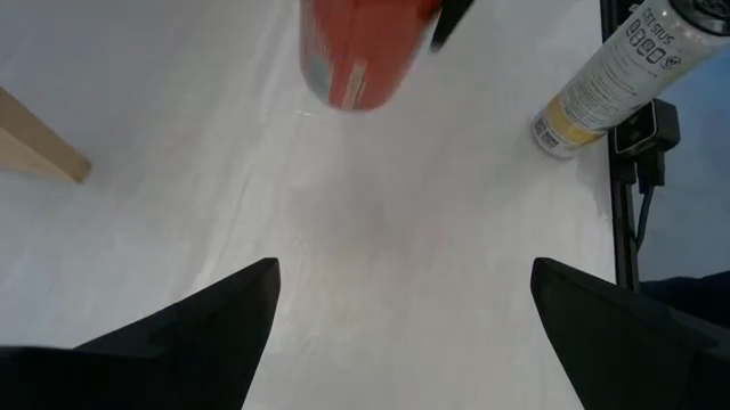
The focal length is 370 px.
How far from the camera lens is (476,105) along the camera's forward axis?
373mm

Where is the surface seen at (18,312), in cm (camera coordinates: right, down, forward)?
(-23.9, 7.1, 25.0)

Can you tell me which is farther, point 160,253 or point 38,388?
point 160,253

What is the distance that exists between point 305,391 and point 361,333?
56mm

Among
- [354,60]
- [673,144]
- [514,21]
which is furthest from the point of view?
[514,21]

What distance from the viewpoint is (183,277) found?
27.4cm

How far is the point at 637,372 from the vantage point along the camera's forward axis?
6.8 cm

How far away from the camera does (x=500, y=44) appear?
40.9cm

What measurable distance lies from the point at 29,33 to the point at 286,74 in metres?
0.228

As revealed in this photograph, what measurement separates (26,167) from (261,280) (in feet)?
0.984

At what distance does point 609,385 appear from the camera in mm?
75

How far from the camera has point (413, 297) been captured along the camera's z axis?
0.294 metres

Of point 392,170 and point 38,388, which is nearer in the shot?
point 38,388

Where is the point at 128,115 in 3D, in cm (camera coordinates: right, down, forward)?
(-20.5, -8.0, 31.3)

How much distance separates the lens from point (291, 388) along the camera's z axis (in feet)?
0.850

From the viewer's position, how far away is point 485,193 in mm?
338

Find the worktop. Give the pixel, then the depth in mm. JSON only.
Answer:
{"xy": [376, 251], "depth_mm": 303}

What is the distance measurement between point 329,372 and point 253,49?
0.986ft
